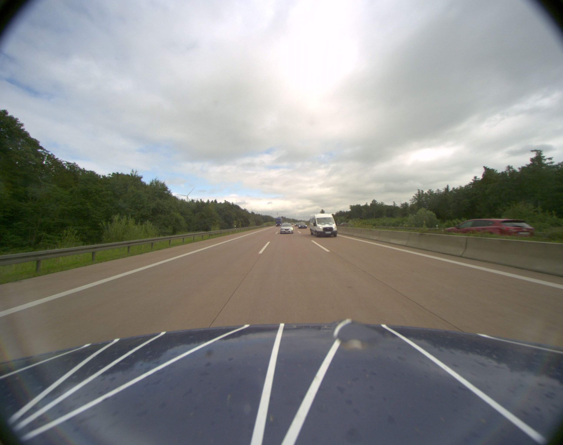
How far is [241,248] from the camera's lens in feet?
43.3

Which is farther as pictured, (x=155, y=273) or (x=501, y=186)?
(x=501, y=186)

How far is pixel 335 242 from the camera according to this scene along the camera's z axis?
48.4 feet

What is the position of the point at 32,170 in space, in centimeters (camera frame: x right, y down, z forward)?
(-5061, -1093, 3995)

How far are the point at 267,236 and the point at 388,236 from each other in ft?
44.9

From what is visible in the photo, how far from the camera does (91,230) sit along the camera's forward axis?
34053 mm

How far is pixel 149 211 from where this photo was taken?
3968cm

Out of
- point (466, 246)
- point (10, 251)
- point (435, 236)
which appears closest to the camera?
point (466, 246)

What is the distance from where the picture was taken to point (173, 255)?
10876 mm

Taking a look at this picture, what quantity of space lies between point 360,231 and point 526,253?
12642mm

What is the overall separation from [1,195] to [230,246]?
38216mm

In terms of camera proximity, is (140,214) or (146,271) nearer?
(146,271)

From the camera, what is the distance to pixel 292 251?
11.1 meters

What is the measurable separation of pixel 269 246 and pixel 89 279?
8854 mm

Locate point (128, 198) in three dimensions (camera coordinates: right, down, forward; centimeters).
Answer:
(-2916, -489, 3750)

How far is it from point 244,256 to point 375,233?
34.6 ft

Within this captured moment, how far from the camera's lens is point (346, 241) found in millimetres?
15601

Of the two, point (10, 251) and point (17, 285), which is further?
point (10, 251)

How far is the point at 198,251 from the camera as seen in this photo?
40.2ft

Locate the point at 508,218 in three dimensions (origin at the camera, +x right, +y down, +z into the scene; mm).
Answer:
(53932, -1517, 47144)

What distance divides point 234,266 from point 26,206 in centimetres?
5201

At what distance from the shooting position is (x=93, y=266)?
8.53m

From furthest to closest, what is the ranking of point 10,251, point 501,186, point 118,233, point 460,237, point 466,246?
point 501,186 > point 10,251 > point 118,233 > point 460,237 > point 466,246
